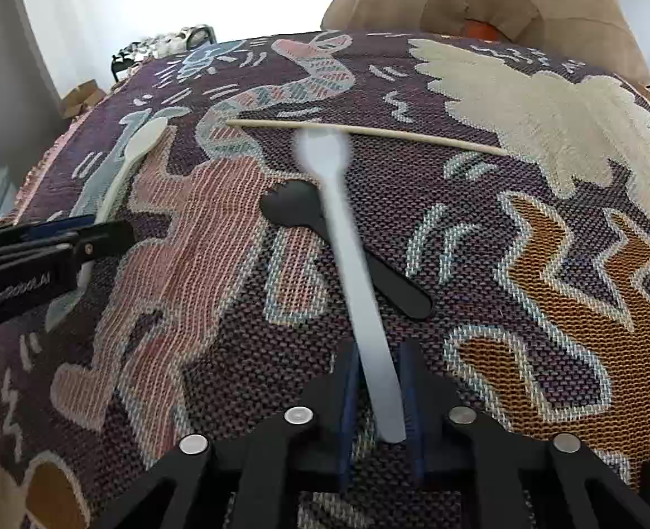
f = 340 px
- the thin wooden stick at x=364, y=132 distance from viewpoint: 19.8 cm
- d(the white fork at x=349, y=235, the thin wooden stick at x=364, y=132): 8.2 cm
- the white fork at x=349, y=235 depth (from camera): 15.3 cm
- the spot at pixel x=521, y=114 z distance from camera: 20.3 cm
